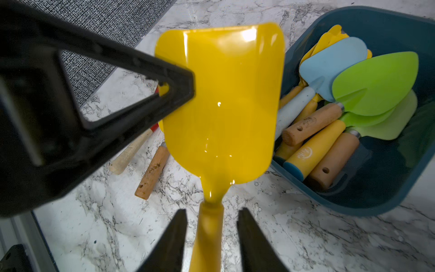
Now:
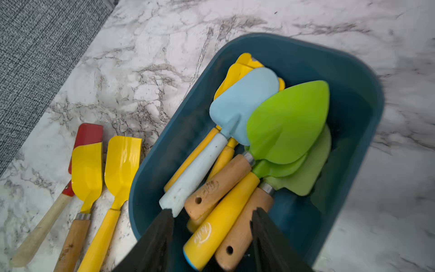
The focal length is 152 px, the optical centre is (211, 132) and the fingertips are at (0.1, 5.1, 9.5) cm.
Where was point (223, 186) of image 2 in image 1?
[320, 122]
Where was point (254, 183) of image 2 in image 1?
[342, 128]
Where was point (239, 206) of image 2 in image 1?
[331, 141]
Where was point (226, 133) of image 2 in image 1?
[314, 88]
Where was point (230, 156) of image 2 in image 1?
[315, 108]
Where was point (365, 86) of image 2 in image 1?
out of view
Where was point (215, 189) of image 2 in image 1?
[313, 123]
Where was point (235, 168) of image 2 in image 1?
[330, 111]
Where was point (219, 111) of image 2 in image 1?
[307, 71]
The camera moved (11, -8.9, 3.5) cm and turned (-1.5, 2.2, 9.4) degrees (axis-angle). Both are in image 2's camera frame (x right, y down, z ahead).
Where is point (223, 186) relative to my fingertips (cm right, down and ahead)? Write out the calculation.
Same point in image 1: (320, 122)
Lens distortion: small
Without the rotation = (320, 122) rotated by (1.5, -2.2, -9.4) degrees = (308, 102)
Shift in x = 308 - 223 = 85 px
Pixels from centre = 308 - 211 = 97 px
Depth = (focal length * move right - pixels from centre * move ahead) / shift = (152 * 11 - 97 * 3.5) / 85 = (1672 - 339.5) / 85 = 1332.5 / 85 = 15.7 cm
Right of the camera ≈ 1.2 cm
Down from the camera ≈ 5.2 cm
From the fingertips = (right, down, depth) - fingertips = (1.2, 5.2, 15.7) - (0.1, 5.1, 9.5) = (1.1, 0.1, 6.2) cm
If I closed now, would that point be between the fingertips? no
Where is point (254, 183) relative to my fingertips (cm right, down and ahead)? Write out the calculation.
Same point in image 1: (342, 128)
Lens distortion: small
Without the rotation = (342, 128) rotated by (1.5, -2.2, -9.4) degrees = (330, 104)
Shift in y = 104 - 183 = -79 px
Pixels from centre = 104 - 132 = -28 px
Depth = (focal length * move down - pixels from centre * move ahead) / shift = (152 * (-8.9) - (-28) * 3.5) / (-79) = (-1352.8 - (-98)) / (-79) = -1254.8 / (-79) = 15.9 cm
Right of the camera ≈ 4.5 cm
Down from the camera ≈ 5.0 cm
From the fingertips = (right, down, depth) - fingertips = (4.5, 5.0, 15.9) - (0.1, 5.1, 9.5) = (4.4, -0.1, 6.4) cm
If I closed now, would that point be between the fingertips? no
